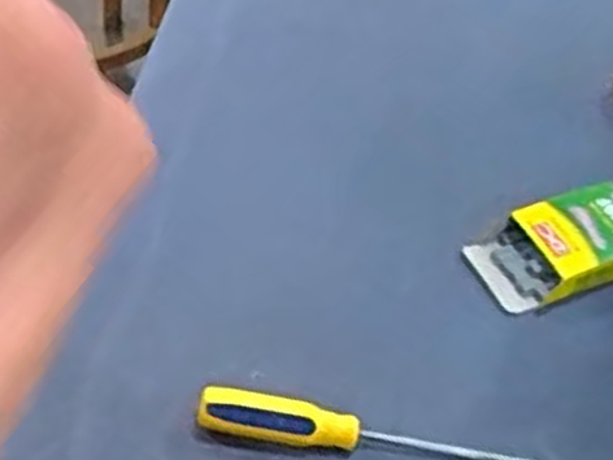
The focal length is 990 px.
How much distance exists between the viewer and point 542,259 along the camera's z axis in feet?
2.717

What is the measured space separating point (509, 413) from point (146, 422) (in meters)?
0.269

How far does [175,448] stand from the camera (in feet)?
2.310

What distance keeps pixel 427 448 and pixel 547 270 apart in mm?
196

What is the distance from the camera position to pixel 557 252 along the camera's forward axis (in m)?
0.822

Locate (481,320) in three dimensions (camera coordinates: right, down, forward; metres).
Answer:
(0.142, 0.073, 0.827)

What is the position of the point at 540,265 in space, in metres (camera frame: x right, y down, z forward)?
(0.191, 0.029, 0.829)

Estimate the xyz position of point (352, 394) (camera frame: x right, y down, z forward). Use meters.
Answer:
(0.033, 0.121, 0.746)

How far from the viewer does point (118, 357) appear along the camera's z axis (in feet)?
2.487

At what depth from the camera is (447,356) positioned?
2.623 feet

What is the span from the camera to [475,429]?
739 mm

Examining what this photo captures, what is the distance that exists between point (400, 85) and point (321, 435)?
1.544ft

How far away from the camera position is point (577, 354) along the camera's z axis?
2.629 ft

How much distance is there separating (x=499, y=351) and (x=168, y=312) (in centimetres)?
26.7

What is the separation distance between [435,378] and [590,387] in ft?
0.382

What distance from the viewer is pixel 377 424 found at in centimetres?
72.2

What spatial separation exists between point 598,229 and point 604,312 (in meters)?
0.071

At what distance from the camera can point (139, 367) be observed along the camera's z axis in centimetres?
75.1
